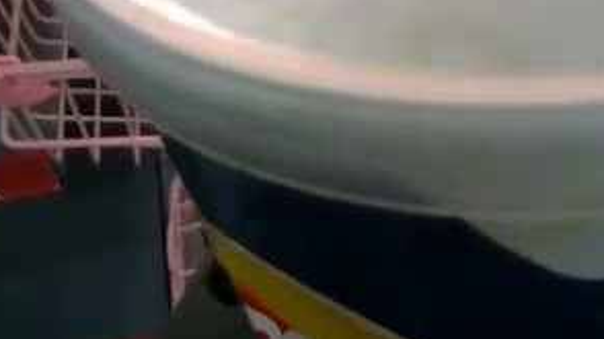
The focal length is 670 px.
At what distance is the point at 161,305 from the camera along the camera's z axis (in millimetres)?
919

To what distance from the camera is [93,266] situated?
948mm

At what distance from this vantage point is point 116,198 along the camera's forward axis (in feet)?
3.217

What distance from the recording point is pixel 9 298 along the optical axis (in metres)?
0.939

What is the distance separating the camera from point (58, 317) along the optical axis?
92.5 centimetres

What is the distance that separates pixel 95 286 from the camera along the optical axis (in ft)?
3.073

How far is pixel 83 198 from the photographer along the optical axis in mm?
979

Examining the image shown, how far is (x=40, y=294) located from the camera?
0.938 meters

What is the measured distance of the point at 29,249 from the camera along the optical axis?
963 millimetres
